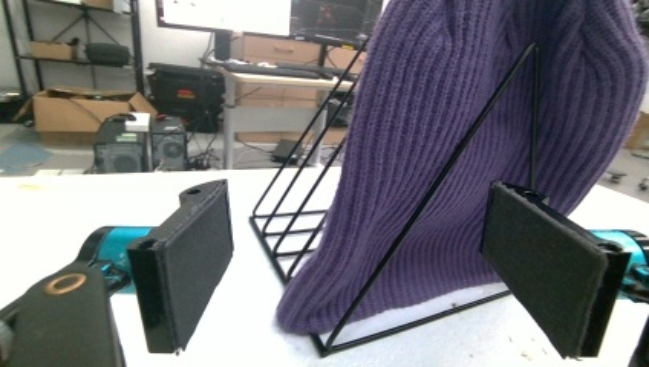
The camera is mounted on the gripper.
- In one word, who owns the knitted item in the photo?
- Unknown
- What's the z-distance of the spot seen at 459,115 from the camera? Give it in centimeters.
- 17 centimeters.
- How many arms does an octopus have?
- An octopus has eight arms.
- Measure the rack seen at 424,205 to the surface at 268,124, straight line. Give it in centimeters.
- 182 centimeters.
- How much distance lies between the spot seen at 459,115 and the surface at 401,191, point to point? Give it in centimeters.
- 5 centimeters.
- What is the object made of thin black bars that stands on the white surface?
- A wire rack
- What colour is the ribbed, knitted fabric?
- Purple
